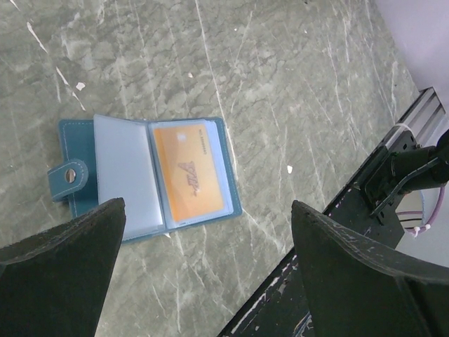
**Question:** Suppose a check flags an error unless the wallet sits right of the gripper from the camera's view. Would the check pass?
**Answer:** no

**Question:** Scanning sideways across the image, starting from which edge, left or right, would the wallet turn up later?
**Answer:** right

